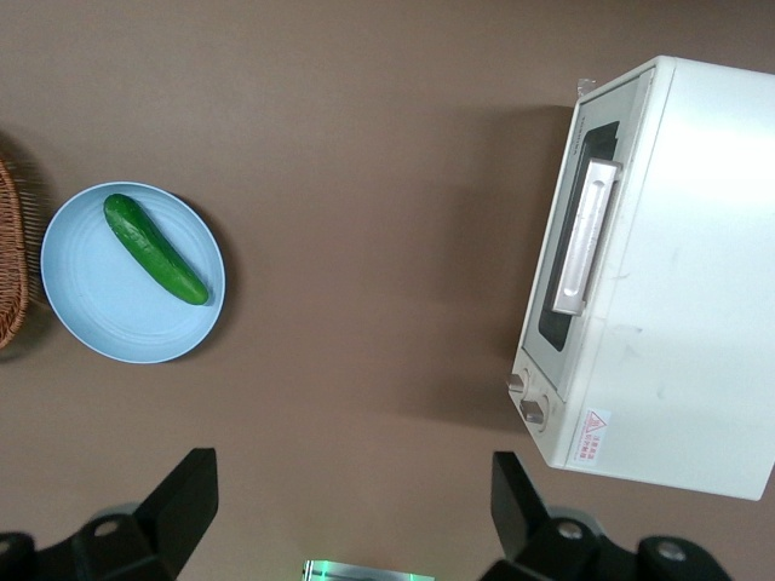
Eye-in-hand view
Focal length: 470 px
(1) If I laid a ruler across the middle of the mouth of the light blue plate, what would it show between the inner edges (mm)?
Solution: 214 millimetres
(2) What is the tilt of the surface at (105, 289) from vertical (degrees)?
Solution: 89°
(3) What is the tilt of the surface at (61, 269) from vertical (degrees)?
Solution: 67°
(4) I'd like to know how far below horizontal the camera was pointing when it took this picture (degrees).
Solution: 78°
